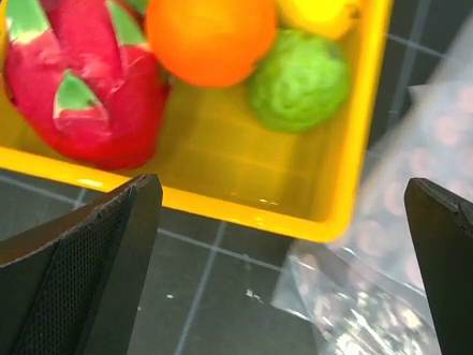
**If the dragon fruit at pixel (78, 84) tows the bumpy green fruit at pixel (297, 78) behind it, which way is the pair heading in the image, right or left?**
Left

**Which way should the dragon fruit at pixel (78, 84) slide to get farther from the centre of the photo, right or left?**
Left

